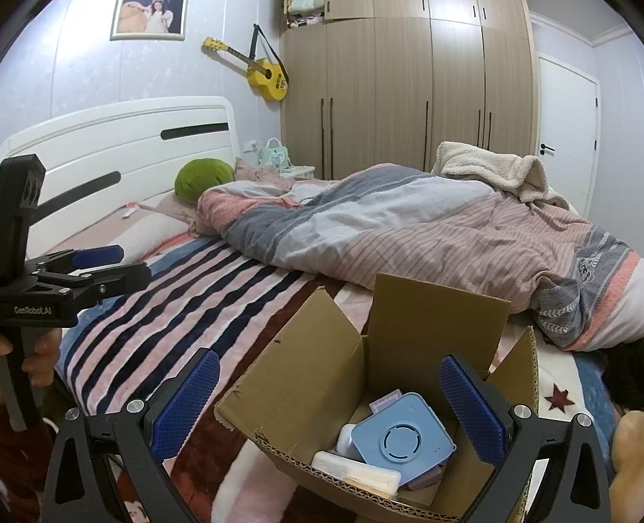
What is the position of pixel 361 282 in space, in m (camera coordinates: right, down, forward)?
(0.077, 0.040, 0.511)

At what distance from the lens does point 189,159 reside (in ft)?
3.962

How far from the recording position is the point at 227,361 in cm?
36.4

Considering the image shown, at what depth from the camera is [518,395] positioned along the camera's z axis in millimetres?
125

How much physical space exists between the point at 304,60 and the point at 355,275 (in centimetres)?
216.8

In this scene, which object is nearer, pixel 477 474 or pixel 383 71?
pixel 477 474

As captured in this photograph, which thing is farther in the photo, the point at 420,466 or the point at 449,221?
the point at 449,221

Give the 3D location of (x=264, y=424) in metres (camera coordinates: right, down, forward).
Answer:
(-0.041, 0.115, 0.157)

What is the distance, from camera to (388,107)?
173.6 cm

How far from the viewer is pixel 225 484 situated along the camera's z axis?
19.5 cm

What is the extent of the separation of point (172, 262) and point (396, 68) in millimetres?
1993

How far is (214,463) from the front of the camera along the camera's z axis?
21.8cm

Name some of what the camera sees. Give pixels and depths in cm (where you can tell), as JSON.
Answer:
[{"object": "fleecy cream throw", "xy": [493, 166], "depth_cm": 66.5}, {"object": "round green cushion", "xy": [203, 176], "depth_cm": 83.9}, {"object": "white headboard", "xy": [114, 136]}, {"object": "rumpled striped duvet", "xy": [412, 230], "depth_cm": 50.3}]

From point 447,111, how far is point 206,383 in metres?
2.128

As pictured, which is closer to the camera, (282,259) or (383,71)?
(282,259)

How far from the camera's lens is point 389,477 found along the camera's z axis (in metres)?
0.165

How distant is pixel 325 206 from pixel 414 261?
0.828 ft

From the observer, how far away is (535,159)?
1.847ft
